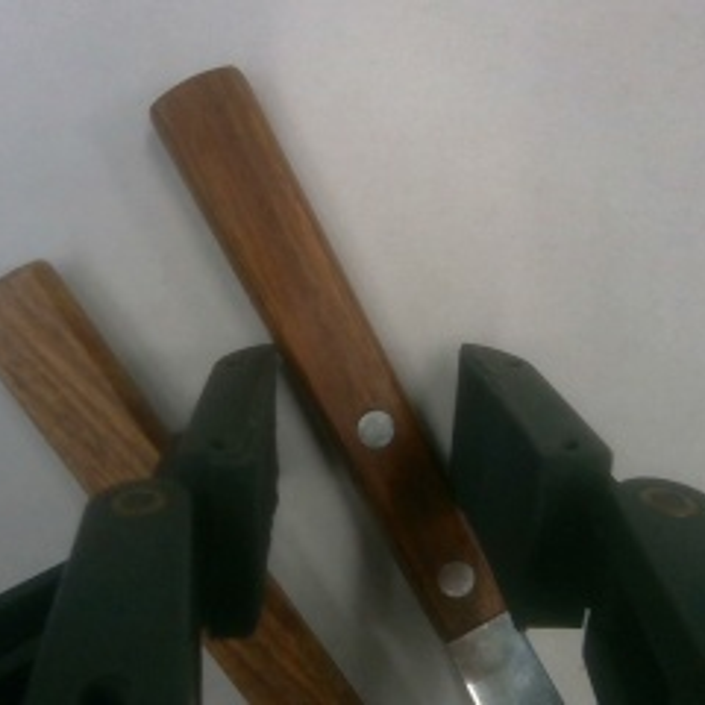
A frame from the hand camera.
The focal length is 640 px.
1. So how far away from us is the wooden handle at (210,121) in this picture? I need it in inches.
3.9 inches from the camera.
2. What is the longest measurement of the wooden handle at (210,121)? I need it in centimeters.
9.3 centimeters or so.
